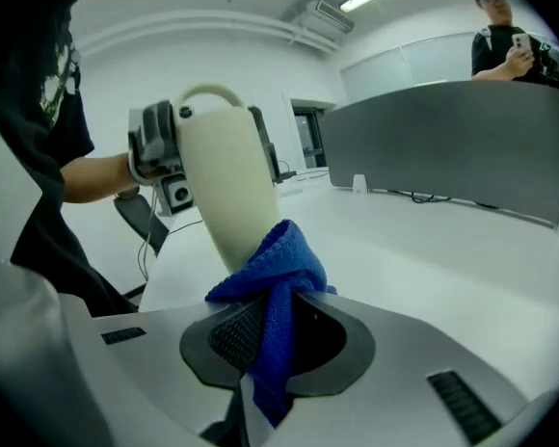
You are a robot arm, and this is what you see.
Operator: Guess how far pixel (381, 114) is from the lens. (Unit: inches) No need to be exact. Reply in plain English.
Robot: The depth is 10 inches.
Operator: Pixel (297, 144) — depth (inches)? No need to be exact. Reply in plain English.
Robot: Its depth is about 78 inches.
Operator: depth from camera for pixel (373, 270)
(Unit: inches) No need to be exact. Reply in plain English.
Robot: It's 6 inches away.
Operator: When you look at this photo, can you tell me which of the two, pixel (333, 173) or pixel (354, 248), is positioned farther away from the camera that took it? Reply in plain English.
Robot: Pixel (333, 173), I'd say.
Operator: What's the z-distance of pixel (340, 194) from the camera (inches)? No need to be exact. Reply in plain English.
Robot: It's 18 inches away.
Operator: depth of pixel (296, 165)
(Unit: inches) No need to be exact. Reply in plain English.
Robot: The camera is 81 inches from pixel (296, 165).
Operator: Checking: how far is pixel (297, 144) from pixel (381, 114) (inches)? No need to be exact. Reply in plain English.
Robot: Somewhere around 77 inches.
